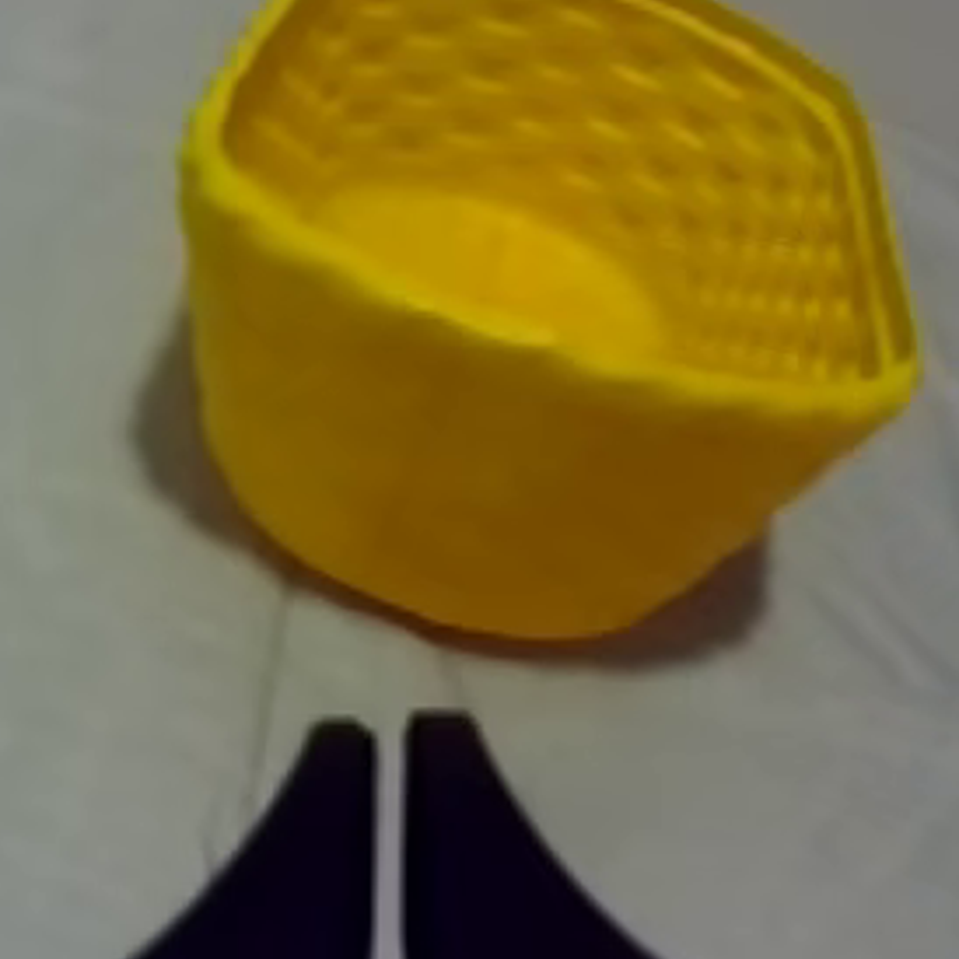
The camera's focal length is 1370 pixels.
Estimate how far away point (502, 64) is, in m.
0.447
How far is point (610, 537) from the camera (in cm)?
30.9
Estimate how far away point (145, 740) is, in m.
0.299
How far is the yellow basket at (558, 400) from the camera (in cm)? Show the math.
Actual size ≈ 15.9 cm
Edges: (186, 145), (862, 434)
Size in pixels = √((862 − 186)² + (434 − 145)²) = 735 px
Depth = focal length × actual size / size in pixels = 1370 × 15.9 / 735 = 29.6 cm
